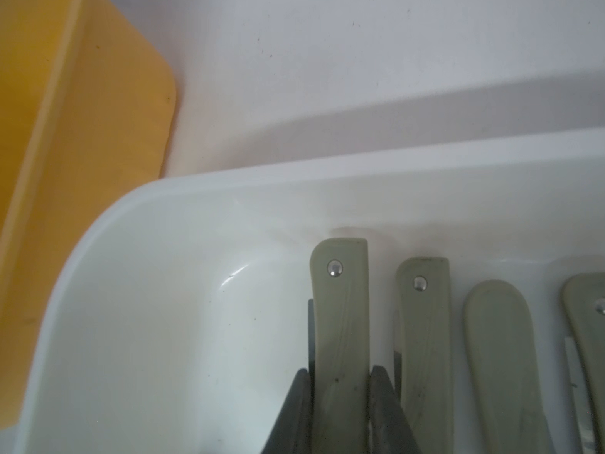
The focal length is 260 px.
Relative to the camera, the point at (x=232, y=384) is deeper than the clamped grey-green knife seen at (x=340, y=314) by 40mm.
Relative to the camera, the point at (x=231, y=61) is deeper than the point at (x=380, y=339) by 81mm.
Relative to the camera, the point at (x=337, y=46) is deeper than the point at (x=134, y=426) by 47mm.
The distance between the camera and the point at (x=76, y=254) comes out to 93mm.
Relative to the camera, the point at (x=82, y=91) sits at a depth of 137mm.
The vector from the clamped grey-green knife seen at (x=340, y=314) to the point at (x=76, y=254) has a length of 92mm.
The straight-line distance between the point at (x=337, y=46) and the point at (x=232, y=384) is 183mm.
